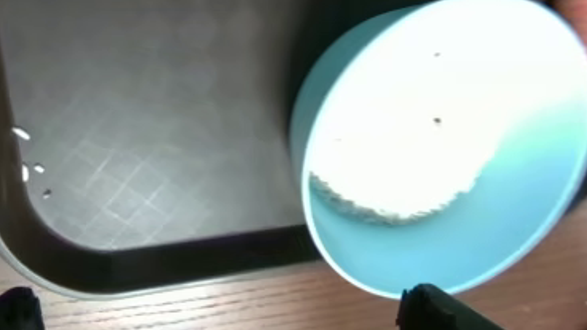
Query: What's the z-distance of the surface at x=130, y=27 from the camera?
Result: 18.2 centimetres
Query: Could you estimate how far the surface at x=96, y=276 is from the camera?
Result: 21.0 centimetres
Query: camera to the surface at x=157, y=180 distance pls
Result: 21.0 centimetres
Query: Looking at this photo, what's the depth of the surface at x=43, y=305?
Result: 21.8 centimetres
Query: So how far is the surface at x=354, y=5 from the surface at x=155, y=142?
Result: 9.7 centimetres
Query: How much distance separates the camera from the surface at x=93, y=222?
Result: 20.7 centimetres
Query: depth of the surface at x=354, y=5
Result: 21.1 centimetres
